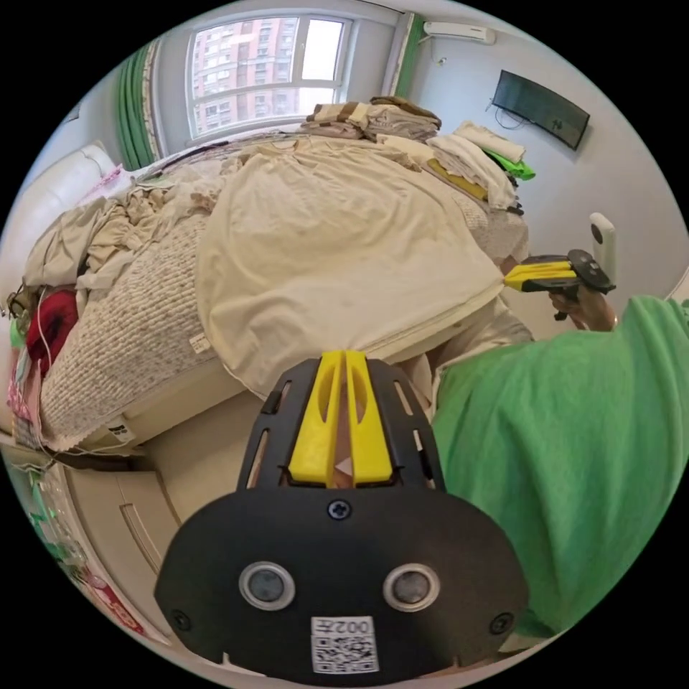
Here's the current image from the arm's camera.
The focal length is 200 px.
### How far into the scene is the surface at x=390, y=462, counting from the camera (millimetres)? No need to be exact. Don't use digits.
Sixty-four millimetres.

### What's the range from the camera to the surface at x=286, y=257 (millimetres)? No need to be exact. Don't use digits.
Three hundred two millimetres.

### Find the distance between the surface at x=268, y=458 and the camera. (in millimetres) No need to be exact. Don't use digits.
Sixty-three millimetres.

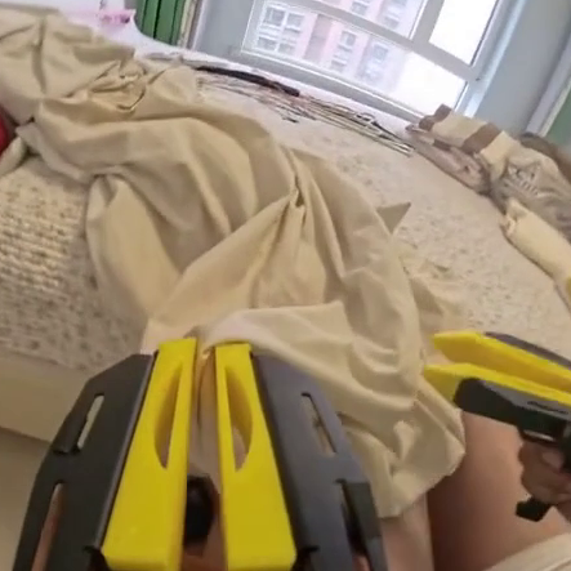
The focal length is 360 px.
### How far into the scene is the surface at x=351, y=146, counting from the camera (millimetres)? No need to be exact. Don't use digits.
One thousand forty-eight millimetres.

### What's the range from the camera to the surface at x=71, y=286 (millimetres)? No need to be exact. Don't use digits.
Three hundred eighteen millimetres.

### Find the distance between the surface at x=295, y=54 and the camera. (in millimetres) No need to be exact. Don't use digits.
Two thousand five hundred twenty-six millimetres.

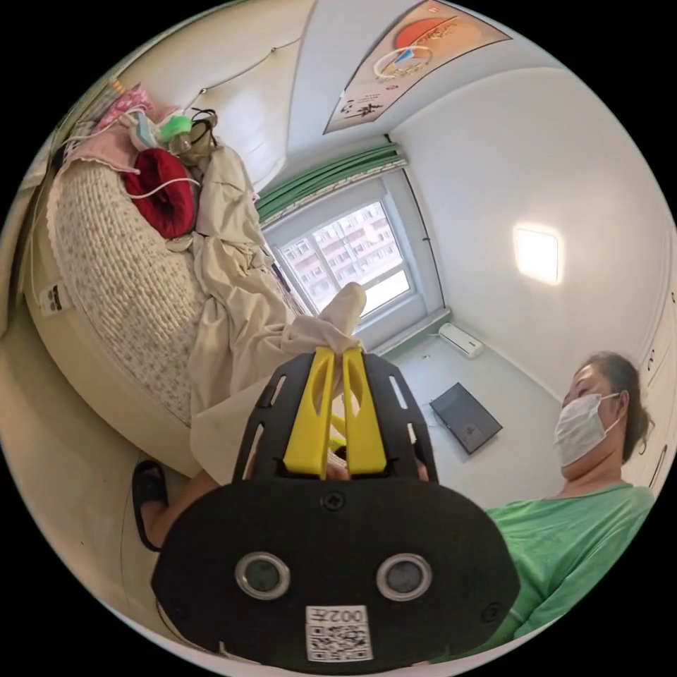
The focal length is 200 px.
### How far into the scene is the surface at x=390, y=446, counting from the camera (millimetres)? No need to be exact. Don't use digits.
Sixty-six millimetres.

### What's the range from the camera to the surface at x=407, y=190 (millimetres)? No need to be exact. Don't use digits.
Two thousand four hundred forty-seven millimetres.

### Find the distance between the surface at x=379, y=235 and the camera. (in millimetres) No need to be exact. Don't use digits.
Two thousand nine hundred two millimetres.

